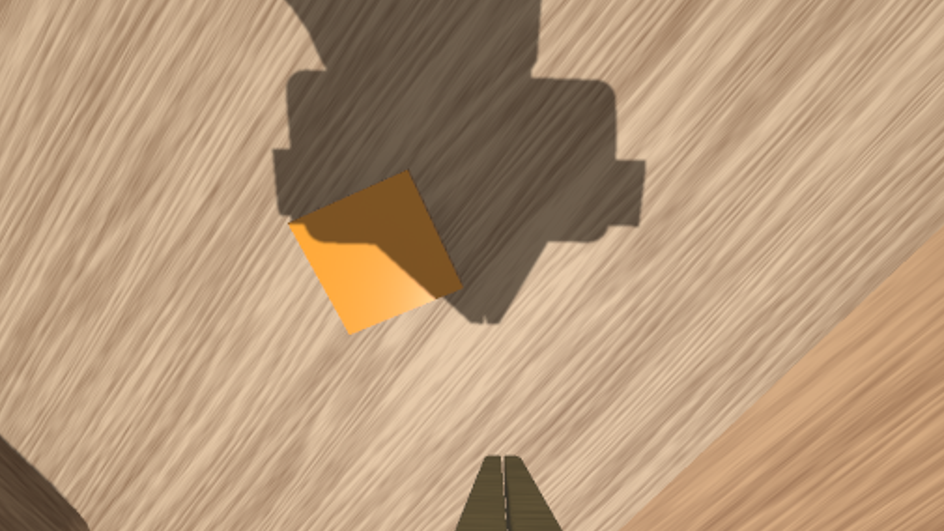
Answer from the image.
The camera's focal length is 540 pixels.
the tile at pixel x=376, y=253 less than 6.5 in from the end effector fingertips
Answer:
Yep
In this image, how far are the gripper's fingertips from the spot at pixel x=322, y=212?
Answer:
10.0 cm
